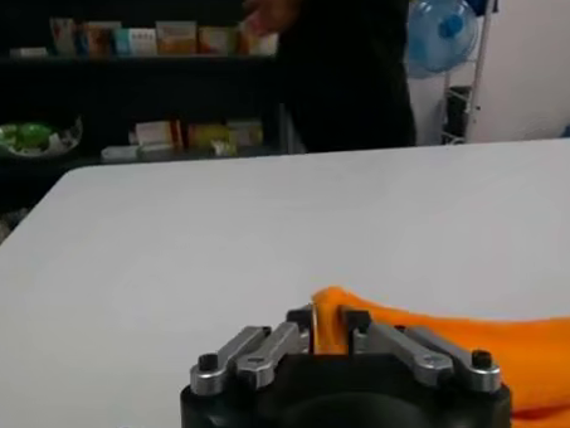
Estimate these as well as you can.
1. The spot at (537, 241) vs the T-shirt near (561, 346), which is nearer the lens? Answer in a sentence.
Measured from the camera, the closer of the spot at (537, 241) and the T-shirt near (561, 346) is the T-shirt near (561, 346).
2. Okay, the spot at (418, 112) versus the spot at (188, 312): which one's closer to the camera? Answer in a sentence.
Between the spot at (418, 112) and the spot at (188, 312), the lens is nearest to the spot at (188, 312).
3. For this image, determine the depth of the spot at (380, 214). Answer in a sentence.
The camera is separated from the spot at (380, 214) by 0.467 meters.
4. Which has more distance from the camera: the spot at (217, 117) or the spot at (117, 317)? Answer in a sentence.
Of the spot at (117, 317) and the spot at (217, 117), the more remote from the camera is the spot at (217, 117).
